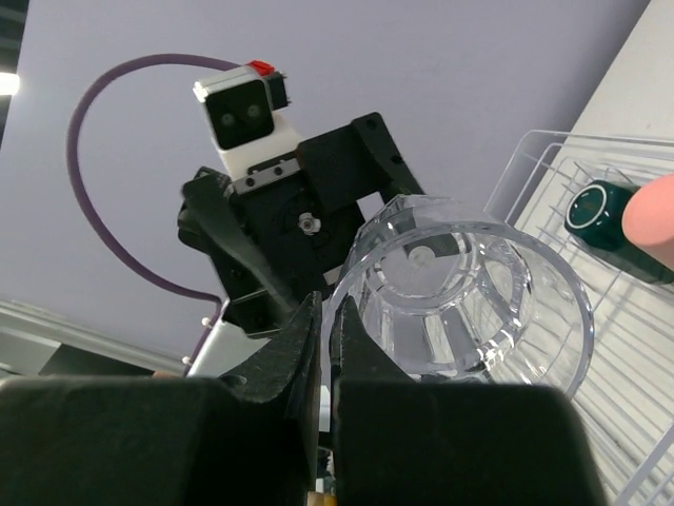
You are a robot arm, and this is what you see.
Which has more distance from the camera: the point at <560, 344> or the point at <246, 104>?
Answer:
point at <246, 104>
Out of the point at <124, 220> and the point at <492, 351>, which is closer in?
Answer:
point at <492, 351>
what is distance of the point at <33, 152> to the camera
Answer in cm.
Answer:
69.6
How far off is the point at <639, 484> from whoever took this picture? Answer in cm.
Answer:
29.6
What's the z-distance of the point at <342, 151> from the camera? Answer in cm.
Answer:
26.9
